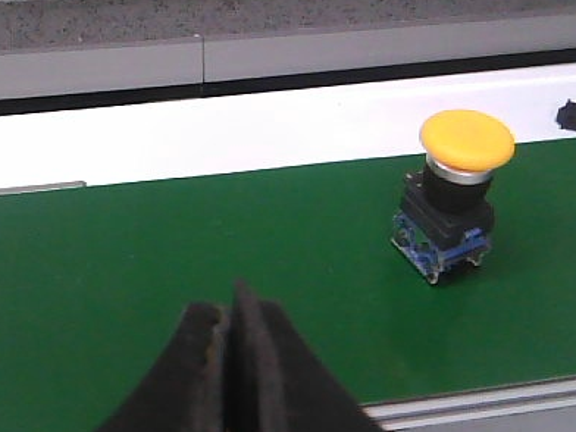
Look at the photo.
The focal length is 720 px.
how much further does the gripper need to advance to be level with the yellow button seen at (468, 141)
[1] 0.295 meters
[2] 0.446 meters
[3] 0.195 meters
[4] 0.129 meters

[3]

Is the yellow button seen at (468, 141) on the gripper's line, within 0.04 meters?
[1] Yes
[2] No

[2]

